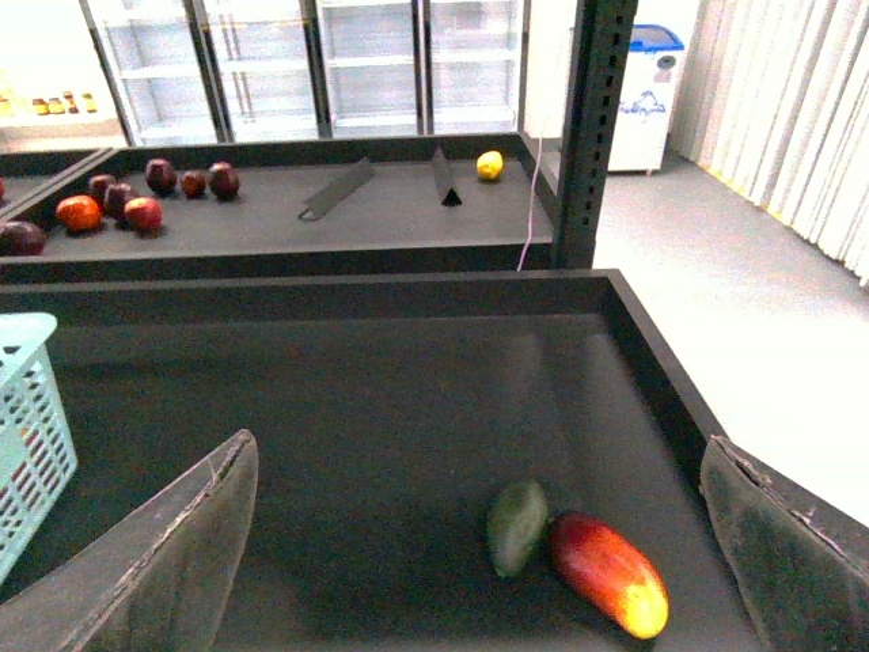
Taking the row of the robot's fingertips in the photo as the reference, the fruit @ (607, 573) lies below it.
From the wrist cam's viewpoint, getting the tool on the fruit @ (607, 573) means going down.
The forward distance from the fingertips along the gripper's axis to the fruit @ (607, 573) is 21.9 cm.
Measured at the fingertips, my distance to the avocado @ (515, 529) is 43.6 cm.
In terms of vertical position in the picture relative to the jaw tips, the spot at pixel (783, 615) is further down.
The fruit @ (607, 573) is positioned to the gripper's right.
